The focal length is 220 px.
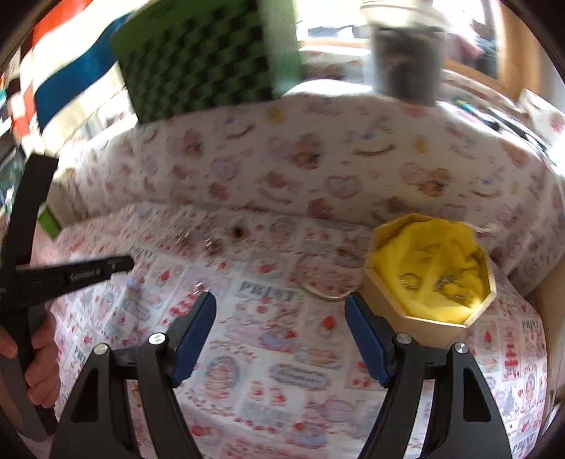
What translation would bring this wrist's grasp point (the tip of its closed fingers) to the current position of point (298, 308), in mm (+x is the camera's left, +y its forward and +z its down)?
(-14, 47, 23)

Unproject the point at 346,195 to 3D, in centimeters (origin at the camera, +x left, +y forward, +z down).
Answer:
(-6.8, 21.4, -4.4)

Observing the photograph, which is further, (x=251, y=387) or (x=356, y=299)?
(x=251, y=387)

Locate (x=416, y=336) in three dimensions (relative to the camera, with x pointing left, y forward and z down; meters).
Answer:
(-0.100, 0.124, 0.072)

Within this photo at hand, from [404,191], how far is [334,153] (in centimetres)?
8.0

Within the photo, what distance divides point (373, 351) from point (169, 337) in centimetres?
8.0

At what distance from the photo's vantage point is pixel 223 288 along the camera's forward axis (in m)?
0.197

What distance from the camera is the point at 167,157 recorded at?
0.785 feet

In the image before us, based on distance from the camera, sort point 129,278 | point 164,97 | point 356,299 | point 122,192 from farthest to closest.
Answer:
1. point 122,192
2. point 129,278
3. point 164,97
4. point 356,299

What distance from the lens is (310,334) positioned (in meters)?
0.159

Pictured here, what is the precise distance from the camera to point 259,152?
206 millimetres

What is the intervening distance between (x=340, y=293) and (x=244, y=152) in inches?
6.58

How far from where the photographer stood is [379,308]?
0.149m

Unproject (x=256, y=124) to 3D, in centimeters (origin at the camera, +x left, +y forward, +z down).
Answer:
(2.3, 18.2, -10.7)

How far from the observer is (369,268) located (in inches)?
6.12

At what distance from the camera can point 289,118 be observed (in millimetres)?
170

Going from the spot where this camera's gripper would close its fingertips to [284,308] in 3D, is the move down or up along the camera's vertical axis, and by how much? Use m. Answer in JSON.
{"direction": "down", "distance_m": 0.023}

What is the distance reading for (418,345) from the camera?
0.063 meters

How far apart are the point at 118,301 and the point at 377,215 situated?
1.014ft

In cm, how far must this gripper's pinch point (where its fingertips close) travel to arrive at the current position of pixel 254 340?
6.0

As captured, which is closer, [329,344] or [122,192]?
[329,344]

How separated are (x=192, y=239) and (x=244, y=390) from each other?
0.178m

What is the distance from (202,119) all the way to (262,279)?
0.174 meters

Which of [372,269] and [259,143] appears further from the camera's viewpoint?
[259,143]

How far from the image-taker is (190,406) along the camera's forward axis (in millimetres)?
119

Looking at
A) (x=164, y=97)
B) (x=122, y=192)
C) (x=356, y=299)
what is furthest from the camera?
(x=122, y=192)

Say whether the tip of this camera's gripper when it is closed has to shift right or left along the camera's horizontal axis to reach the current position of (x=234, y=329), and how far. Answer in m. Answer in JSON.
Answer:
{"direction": "left", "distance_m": 0.040}
